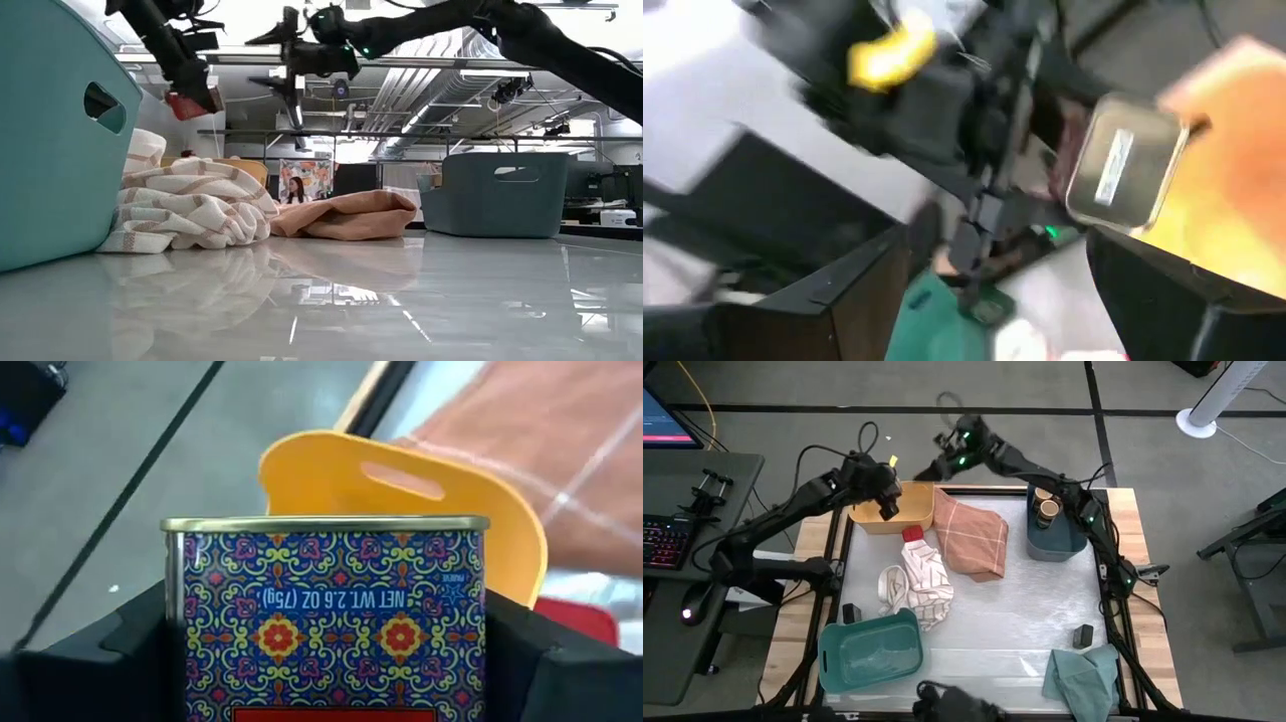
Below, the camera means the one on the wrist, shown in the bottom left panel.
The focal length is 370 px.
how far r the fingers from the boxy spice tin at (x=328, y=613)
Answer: 42mm
